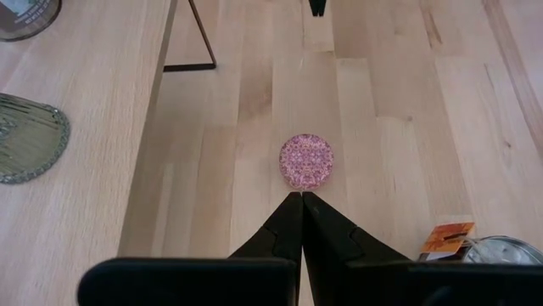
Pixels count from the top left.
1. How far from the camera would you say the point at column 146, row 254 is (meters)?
0.32 m
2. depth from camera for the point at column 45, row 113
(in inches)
9 in
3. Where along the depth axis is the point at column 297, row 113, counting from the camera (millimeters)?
380 mm
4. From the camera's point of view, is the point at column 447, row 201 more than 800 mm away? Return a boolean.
False
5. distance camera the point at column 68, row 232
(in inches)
8 in
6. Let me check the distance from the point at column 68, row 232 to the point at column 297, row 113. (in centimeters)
28 cm
